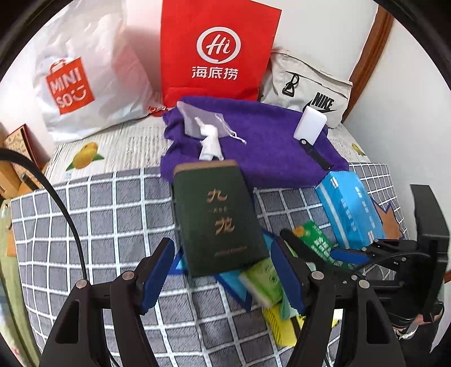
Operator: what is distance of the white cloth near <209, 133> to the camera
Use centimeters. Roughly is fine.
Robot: Looks like 28 centimeters.
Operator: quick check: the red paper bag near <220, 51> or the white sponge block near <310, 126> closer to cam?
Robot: It's the red paper bag.
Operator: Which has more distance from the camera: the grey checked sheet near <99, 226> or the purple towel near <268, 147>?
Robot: The farther one is the purple towel.
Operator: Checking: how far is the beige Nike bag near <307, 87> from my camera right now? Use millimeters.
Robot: 338 millimeters from the camera.
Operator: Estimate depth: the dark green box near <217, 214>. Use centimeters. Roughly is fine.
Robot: It's about 17 centimeters away.
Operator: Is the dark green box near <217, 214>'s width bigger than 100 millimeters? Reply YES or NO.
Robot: NO
